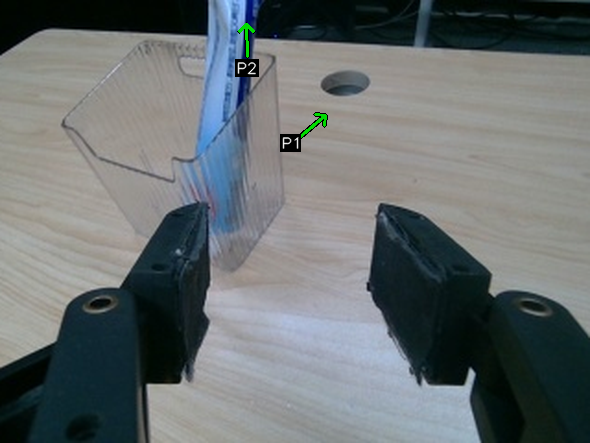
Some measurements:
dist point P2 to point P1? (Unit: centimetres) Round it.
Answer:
20cm
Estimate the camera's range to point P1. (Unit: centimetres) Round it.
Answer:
39cm
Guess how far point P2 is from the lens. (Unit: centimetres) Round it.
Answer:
20cm
